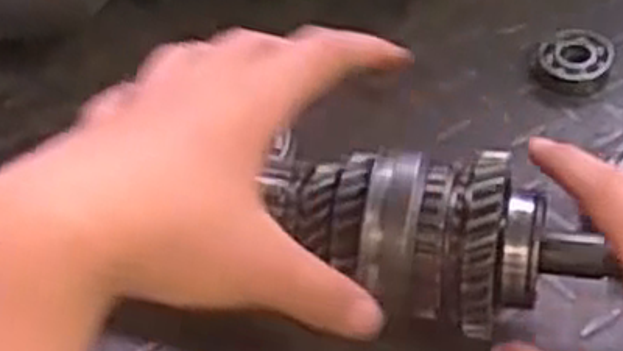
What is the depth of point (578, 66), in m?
0.59
